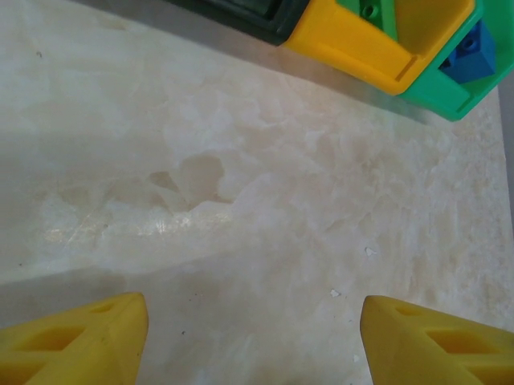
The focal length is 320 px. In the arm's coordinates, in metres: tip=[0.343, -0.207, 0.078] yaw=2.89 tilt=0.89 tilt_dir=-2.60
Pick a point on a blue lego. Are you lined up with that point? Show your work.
Blue lego: at (471, 62)
Spot straight below the gripper: (161, 285)
Offset right in the image ≈ 0.231 m
Offset up in the image ≈ 0.168 m
Image right, in the arm's axes = (cos(yaw), sin(yaw)) = (cos(2.89), sin(2.89)) = (-0.969, 0.249)
Image up, in the arm's axes = (-sin(yaw), cos(yaw)) = (-0.249, -0.969)
Move = offset right · image right + offset up · image up = 0.231 · (-0.969, 0.249) + 0.168 · (-0.249, -0.969) = (-0.266, -0.105) m
Target = tip + move = (0.343, -0.207) + (-0.266, -0.105) = (0.077, -0.312) m
Distance to move = √((-0.266)² + (-0.105)²) = 0.286 m
Lined up (within 0.02 m)? 0.286 ≥ 0.02, so no
